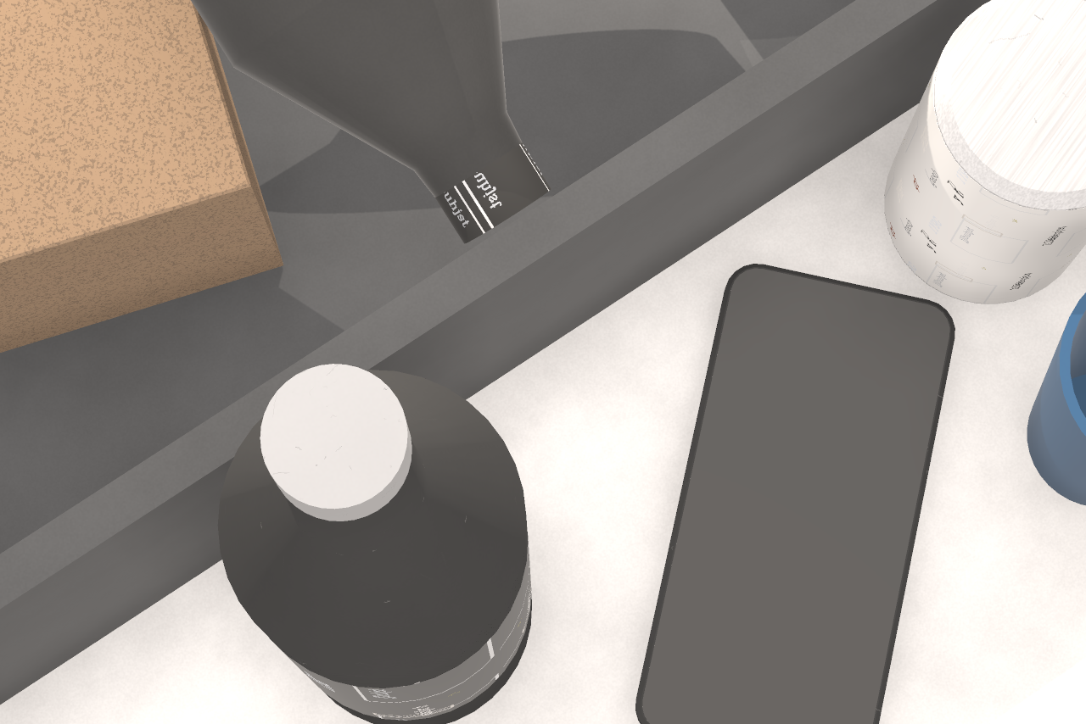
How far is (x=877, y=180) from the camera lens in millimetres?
855

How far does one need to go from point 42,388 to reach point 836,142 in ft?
0.87

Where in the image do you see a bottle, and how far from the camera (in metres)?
(381, 543), 0.581 metres

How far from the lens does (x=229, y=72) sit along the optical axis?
0.86 metres

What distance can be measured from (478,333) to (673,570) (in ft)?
0.36

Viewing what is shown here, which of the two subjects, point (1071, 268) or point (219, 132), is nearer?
point (219, 132)

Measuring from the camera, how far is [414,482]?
567mm

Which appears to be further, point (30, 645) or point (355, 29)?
point (30, 645)

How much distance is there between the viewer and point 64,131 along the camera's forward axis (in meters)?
0.76

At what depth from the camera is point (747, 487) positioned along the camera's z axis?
825 millimetres

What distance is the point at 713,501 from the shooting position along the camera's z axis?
824 mm

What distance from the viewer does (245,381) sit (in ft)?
2.75

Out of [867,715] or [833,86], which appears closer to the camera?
[833,86]

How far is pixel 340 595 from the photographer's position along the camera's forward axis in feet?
1.99

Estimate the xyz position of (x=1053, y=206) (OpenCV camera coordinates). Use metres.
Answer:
(0.142, -0.043, 0.730)

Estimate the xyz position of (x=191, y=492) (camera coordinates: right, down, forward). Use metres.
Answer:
(-0.097, 0.036, 0.721)

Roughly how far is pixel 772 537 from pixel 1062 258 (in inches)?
4.90

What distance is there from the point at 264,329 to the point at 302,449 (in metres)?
0.32
